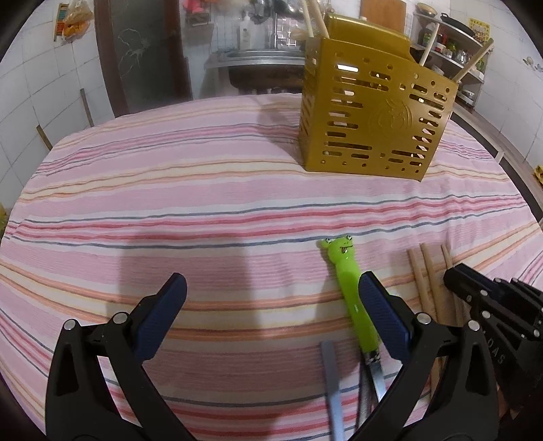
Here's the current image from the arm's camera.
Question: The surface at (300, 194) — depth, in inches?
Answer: about 7.0 inches

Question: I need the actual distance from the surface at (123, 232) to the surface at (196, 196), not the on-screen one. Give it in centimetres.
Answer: about 7.3 centimetres

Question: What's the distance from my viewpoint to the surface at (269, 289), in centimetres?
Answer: about 12.7 centimetres

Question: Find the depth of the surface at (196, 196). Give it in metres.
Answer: about 0.174 metres

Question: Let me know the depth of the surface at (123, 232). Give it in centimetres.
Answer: about 14.7 centimetres

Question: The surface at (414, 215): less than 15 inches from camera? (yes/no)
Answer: yes

